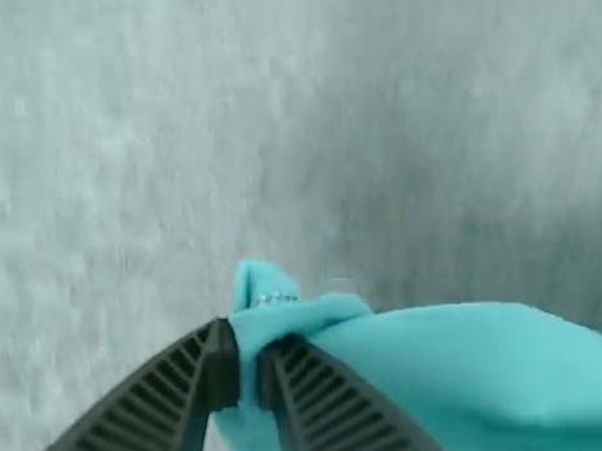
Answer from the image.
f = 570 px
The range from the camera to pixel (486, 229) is 10.6 inches.
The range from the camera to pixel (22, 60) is 10.5 inches.
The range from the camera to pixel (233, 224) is 10.3 inches.
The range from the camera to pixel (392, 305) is 10.2 inches.
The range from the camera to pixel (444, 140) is 10.9 inches.
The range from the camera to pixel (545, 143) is 11.0 inches.
